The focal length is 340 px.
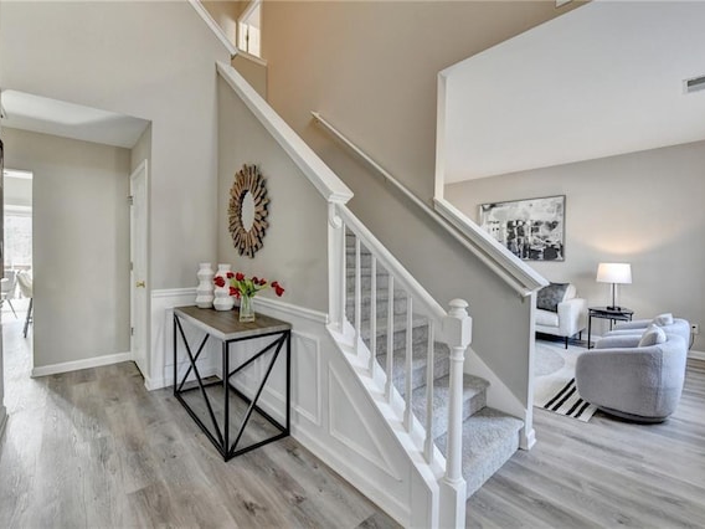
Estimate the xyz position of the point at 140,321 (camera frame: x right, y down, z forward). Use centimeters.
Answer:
(-215, 58, 357)

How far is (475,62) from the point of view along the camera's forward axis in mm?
2433

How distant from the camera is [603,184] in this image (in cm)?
475

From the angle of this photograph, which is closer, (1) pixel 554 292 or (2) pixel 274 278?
(2) pixel 274 278

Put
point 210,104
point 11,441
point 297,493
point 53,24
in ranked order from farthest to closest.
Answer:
point 210,104 → point 53,24 → point 11,441 → point 297,493

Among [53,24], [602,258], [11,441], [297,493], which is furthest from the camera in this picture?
[602,258]

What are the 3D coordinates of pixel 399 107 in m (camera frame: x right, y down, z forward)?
(0.40, -1.34, 2.91)

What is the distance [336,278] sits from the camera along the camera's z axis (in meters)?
2.01

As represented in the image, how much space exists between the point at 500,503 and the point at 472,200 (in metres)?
5.45

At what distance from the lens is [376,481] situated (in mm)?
1715

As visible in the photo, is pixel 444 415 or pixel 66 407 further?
pixel 66 407

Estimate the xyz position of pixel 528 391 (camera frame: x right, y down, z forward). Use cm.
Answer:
(114, 82, 217)

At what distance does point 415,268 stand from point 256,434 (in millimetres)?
1677

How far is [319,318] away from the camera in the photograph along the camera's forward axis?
2.07m

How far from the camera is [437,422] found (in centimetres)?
188

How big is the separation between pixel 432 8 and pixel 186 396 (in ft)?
12.3

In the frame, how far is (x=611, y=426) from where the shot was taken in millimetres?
2459

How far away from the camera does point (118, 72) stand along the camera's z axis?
2990 millimetres

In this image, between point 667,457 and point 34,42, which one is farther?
point 34,42

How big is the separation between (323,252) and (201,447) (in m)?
1.47

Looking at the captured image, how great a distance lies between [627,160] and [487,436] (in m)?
4.62

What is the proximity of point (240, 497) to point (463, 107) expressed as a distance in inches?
144

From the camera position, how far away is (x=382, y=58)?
3052 millimetres
